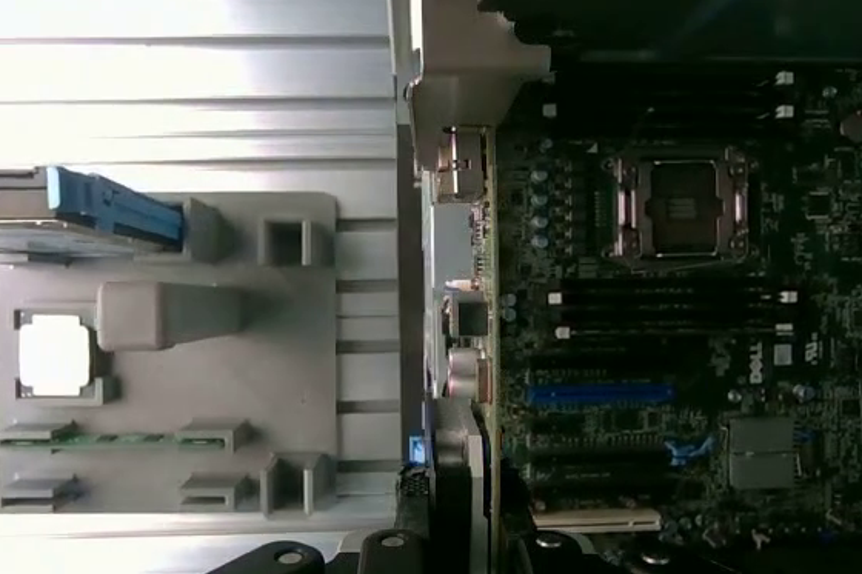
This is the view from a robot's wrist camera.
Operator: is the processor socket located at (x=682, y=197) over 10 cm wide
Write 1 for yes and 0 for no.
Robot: 0
